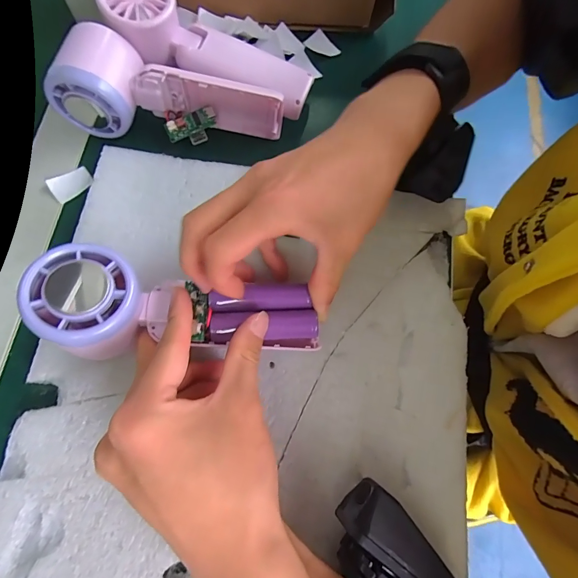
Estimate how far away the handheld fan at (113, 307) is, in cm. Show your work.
Edge pixels: (17, 288), (317, 344)
Physical size ~ 18.4 cm
Apparent size = sqrt((317 - 17)**2 + (344 - 288)**2) = 305 px
Focal length ~ 350 px
Depth = focal length * physical size / apparent size = 350 * 18.4 / 305 = 21.1 cm
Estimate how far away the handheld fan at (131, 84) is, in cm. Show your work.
Edge pixels: (56, 55), (277, 139)
Physical size ~ 17.4 cm
Apparent size = sqrt((277 - 56)**2 + (139 - 55)**2) = 236 px
Depth = focal length * physical size / apparent size = 350 * 17.4 / 236 = 25.8 cm
